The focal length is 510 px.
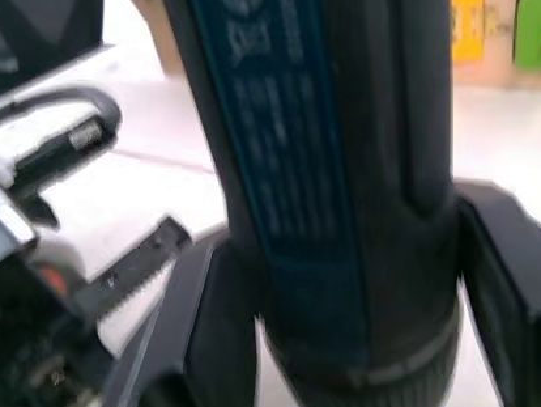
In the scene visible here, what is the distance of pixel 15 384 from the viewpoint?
134mm

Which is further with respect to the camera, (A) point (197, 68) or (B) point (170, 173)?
(B) point (170, 173)

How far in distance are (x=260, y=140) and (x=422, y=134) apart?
0.068 feet

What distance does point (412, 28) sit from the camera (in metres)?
0.059

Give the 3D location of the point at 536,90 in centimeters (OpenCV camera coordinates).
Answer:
(23.0, -9.7, 41.8)

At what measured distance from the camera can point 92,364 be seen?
150 mm

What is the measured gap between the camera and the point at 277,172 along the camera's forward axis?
6.6 cm

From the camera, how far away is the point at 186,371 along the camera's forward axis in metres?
0.062

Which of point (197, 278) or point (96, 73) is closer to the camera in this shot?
point (197, 278)

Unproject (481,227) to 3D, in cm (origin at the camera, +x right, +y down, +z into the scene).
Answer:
(3.1, 0.3, 7.2)

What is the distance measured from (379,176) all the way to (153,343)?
36 mm

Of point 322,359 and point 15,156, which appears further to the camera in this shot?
point 15,156

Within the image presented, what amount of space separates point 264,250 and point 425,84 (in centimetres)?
3.2

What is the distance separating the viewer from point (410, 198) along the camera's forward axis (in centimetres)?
6.7

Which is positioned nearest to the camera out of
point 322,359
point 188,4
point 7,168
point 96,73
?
point 188,4

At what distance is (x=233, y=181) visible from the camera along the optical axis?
0.071m

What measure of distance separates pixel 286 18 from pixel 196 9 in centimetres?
1.1

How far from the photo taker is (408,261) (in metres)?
0.072

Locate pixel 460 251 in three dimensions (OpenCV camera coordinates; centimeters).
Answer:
(3.1, 0.8, 8.2)

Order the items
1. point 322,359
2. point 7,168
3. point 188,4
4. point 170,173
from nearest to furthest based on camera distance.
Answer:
1. point 188,4
2. point 322,359
3. point 7,168
4. point 170,173

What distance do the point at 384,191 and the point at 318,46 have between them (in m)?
0.020

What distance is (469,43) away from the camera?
15.63 inches

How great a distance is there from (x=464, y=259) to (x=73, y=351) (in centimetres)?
11.0
